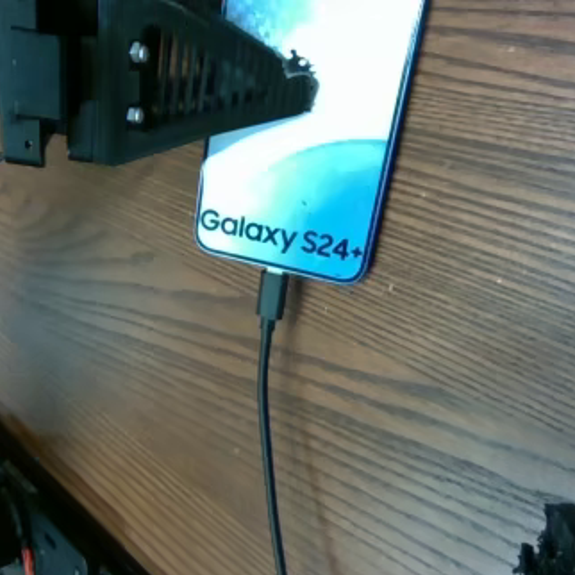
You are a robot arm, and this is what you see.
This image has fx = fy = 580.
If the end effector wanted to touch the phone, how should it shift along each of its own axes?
0.013 metres to the right; 0.028 metres up; 0.169 metres forward
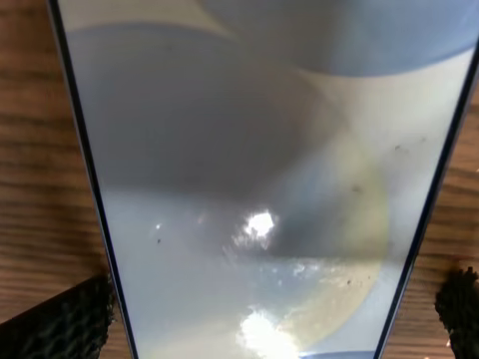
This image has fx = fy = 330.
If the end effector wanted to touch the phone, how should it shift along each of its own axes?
0.002 metres to the right; 0.056 metres up; 0.006 metres back
